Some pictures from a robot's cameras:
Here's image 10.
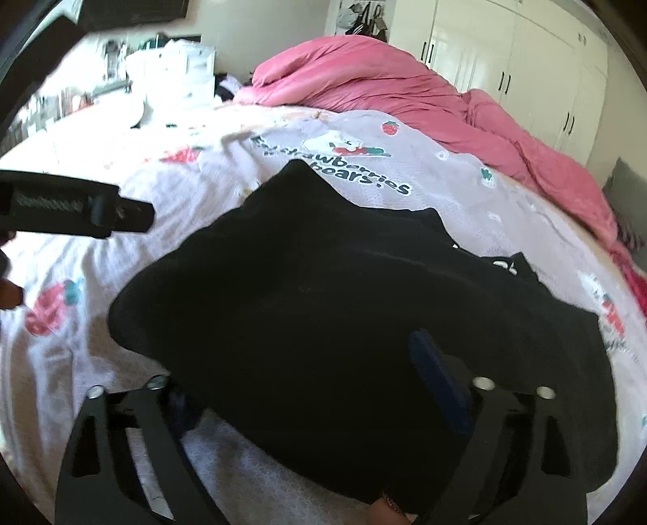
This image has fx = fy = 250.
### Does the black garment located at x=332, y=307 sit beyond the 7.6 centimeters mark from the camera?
yes

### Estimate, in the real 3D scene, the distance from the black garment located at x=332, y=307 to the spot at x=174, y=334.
about 8.4 centimeters

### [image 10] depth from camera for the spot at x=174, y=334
about 10.0 centimeters

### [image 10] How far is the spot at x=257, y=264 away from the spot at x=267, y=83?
about 84.6 centimeters

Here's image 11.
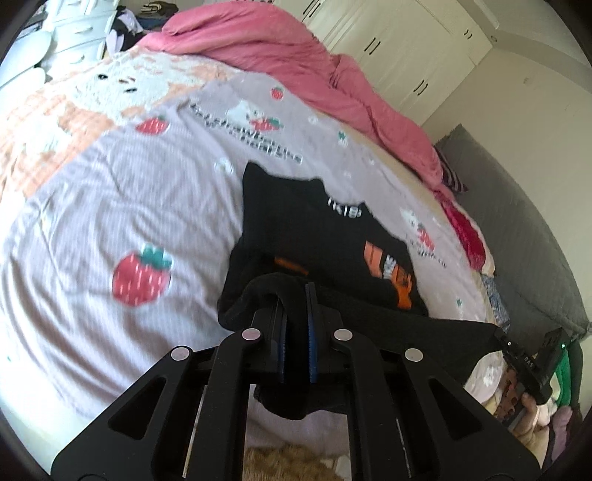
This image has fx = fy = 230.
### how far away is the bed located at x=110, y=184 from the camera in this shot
about 20.6 centimeters

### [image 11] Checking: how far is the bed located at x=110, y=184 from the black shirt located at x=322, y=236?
about 30.9 centimeters

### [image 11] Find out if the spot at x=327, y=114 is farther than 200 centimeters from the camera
no

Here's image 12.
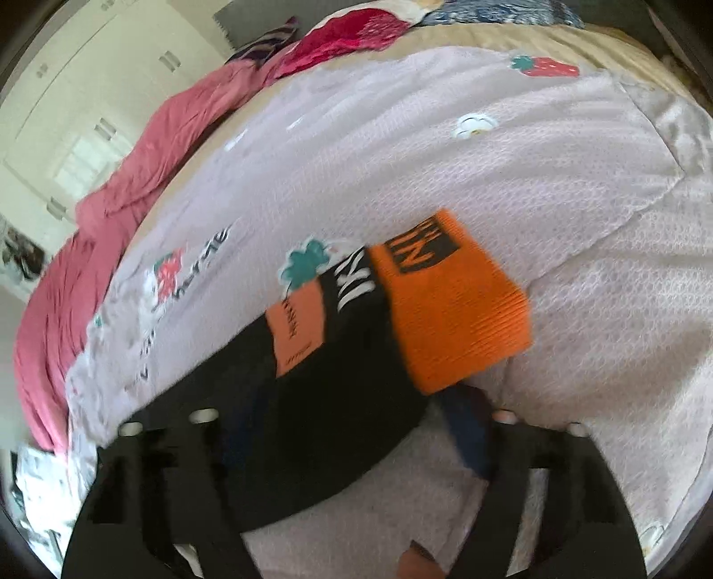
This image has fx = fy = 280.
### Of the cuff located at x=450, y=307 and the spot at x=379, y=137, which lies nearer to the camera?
the cuff located at x=450, y=307

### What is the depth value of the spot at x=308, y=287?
about 15.5 centimeters

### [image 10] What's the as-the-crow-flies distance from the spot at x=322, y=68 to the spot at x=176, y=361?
about 87.1 centimeters

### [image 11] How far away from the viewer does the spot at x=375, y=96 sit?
about 104.9 centimeters

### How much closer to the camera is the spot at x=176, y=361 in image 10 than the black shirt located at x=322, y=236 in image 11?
25.6 centimeters

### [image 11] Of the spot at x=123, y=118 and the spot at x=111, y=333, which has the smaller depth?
the spot at x=111, y=333

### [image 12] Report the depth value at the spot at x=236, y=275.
about 20.0 centimeters

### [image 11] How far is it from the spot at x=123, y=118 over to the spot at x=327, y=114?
about 90.1 centimeters

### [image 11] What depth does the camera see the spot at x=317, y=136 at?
about 61.6 centimeters

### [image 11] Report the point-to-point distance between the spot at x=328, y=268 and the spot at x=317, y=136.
about 45.1 centimeters

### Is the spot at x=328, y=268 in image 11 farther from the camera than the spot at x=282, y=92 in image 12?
no

